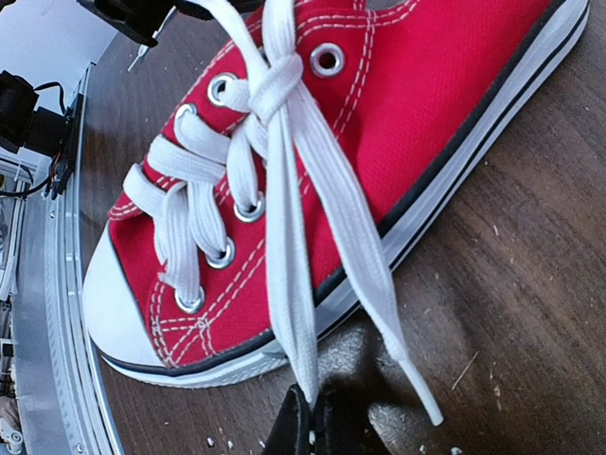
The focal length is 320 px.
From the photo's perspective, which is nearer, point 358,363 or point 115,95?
point 358,363

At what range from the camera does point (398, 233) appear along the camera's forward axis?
7.4 centimetres

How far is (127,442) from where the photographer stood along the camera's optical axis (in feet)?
0.50

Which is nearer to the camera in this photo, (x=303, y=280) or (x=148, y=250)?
(x=303, y=280)

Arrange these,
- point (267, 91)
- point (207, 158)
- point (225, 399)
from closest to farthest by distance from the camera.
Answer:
point (267, 91) < point (207, 158) < point (225, 399)

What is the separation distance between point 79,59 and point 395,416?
707mm

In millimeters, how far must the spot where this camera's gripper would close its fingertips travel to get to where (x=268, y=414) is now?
26

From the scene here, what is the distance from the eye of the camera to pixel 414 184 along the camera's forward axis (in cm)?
6.7

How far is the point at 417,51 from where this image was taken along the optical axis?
6.5 centimetres

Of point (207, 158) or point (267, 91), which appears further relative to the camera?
point (207, 158)

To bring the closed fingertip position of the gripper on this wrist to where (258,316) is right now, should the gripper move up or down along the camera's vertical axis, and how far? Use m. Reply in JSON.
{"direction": "up", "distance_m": 0.031}

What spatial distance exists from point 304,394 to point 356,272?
4.3cm

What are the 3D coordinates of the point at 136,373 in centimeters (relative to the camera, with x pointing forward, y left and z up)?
(9.3, 6.0, -5.1)

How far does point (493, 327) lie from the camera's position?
0.244 ft

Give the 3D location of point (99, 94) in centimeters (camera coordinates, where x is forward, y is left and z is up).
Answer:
(34.1, 27.7, 17.4)

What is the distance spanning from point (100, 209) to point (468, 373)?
27.4 cm

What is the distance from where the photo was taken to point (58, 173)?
330 millimetres

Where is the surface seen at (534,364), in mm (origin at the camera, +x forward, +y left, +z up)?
(65, -60, -37)

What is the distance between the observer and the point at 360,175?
0.07 m

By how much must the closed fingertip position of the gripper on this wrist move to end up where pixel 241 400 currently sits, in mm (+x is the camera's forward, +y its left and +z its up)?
(21, 28, -15)

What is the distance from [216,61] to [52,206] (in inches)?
16.53

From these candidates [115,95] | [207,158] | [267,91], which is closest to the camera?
[267,91]

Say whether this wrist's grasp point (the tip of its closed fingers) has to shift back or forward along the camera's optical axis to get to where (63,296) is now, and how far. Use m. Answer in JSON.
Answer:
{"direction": "forward", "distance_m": 0.160}

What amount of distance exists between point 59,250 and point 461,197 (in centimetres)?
38.3

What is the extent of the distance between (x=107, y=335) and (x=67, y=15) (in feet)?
2.01

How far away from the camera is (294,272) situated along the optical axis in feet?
0.24

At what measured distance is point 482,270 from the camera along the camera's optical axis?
0.08 m
